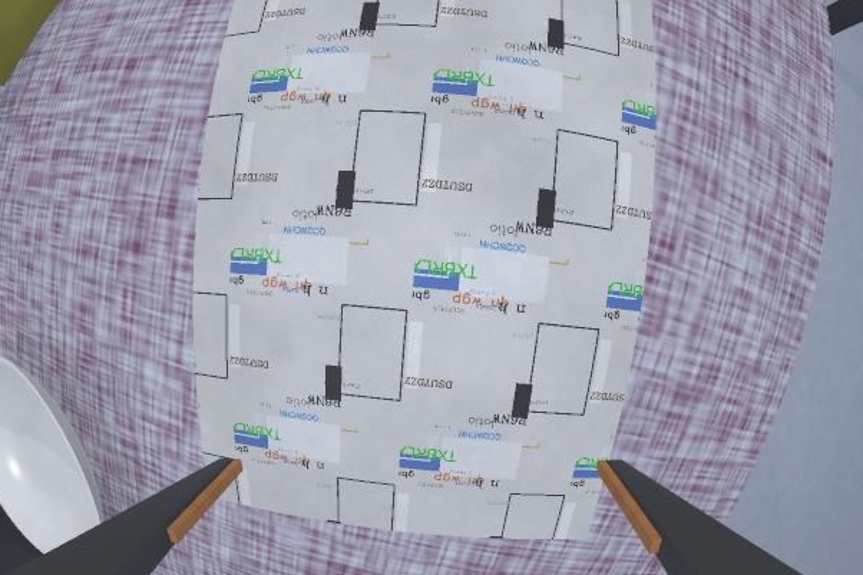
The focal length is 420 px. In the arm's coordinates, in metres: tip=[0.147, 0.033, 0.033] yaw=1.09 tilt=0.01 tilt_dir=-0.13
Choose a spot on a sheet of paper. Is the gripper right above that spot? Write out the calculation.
Sheet of paper: pixel (425, 251)
Spot straight below the gripper: (425, 390)
Error right in the image ≈ 0.002 m
Error up in the image ≈ 0.061 m
Image right, in the arm's axes = (cos(yaw), sin(yaw)) = (cos(1.09), sin(1.09)) = (0.462, 0.887)
Image up, in the arm's axes = (-sin(yaw), cos(yaw)) = (-0.887, 0.462)
Move = error right × image right + error up × image up = 0.002 × (0.462, 0.887) + 0.061 × (-0.887, 0.462) = (-0.053, 0.030) m
New position = tip + move = (0.147, 0.033) + (-0.053, 0.030) = (0.094, 0.063) m
Length of the move = √((-0.053)² + 0.030²) = 0.061 m
Lined up (within 0.02 m)? 0.061 ≥ 0.02, so no
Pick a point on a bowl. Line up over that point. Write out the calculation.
Bowl: pixel (33, 458)
Spot straight below the gripper: (425, 390)
Error right in the image ≈ -0.297 m
Error up in the image ≈ -0.062 m
Image right, in the arm's axes = (cos(yaw), sin(yaw)) = (cos(1.09), sin(1.09)) = (0.462, 0.887)
Image up, in the arm's axes = (-sin(yaw), cos(yaw)) = (-0.887, 0.462)
Move = error right × image right + error up × image up = -0.297 × (0.462, 0.887) + (-0.062) × (-0.887, 0.462) = (-0.082, -0.292) m
New position = tip + move = (0.147, 0.033) + (-0.082, -0.292) = (0.065, -0.259) m
Length of the move = √((-0.082)² + (-0.292)²) = 0.303 m
Already lined up (within 0.02 m)? 0.303 ≥ 0.02, so no
